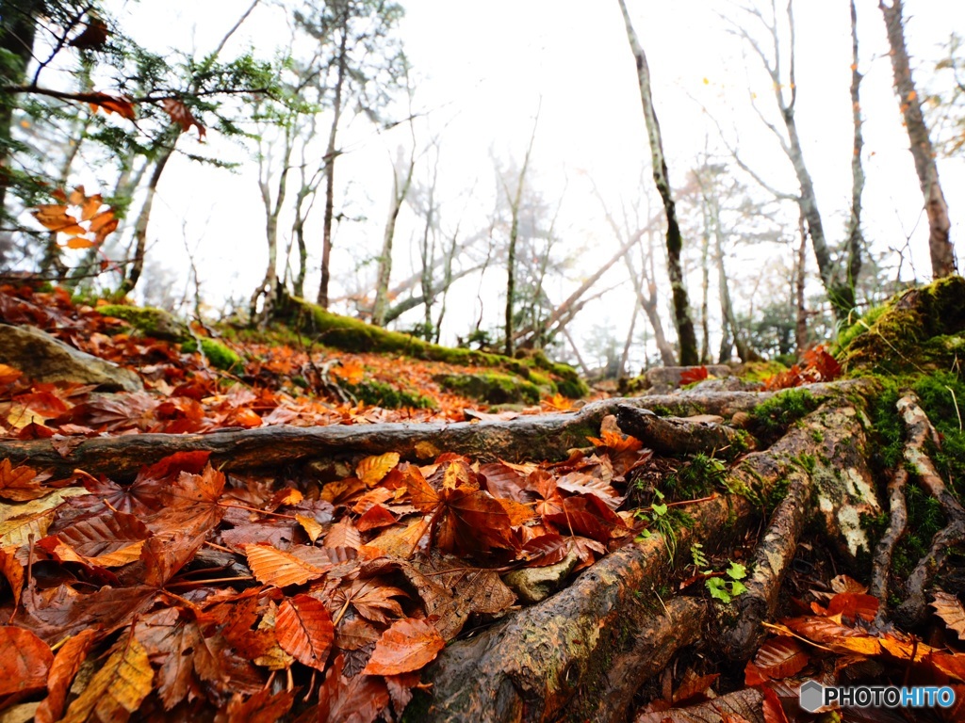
Please report the distance between the lens and the rock located at 540,578. 419mm.
i need the depth for the thick tree root located at 765,572 490mm.
How far does the exposed tree root located at 890,539 lie from the point of view of this shot? 562mm.
Please tell me the depth of point 654,559 as seen from the camera. 458mm.
